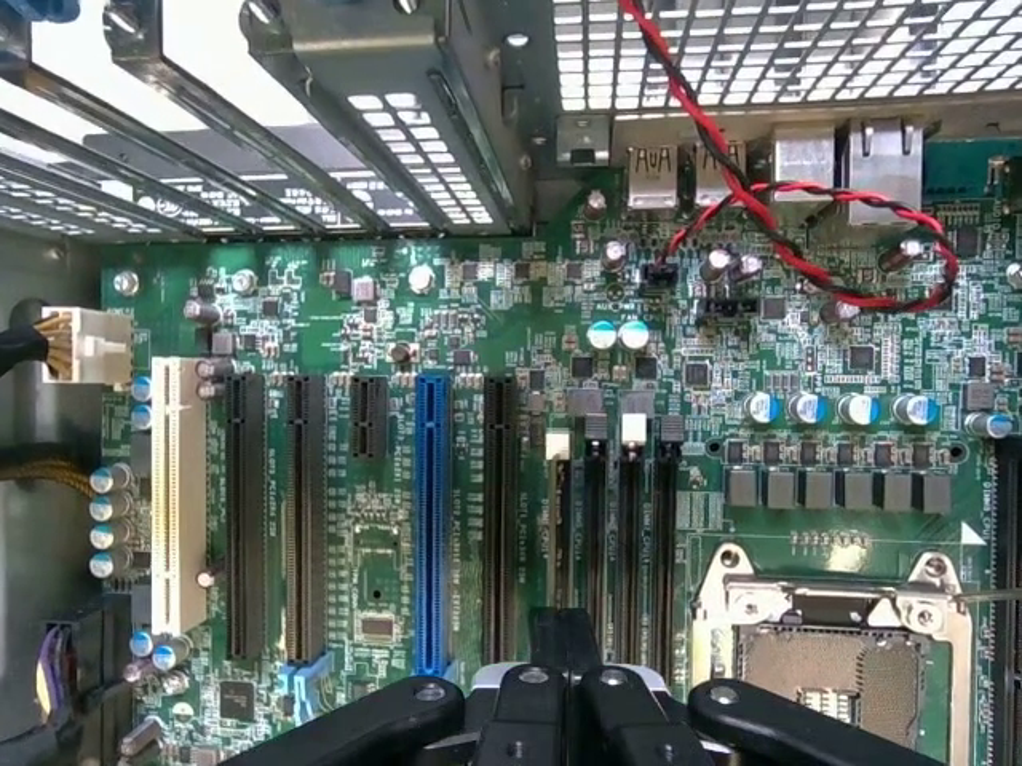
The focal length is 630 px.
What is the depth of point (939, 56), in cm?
12.4
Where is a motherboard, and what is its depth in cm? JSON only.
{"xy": [385, 447], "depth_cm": 19.6}
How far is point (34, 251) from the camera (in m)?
0.191
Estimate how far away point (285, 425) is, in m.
0.202
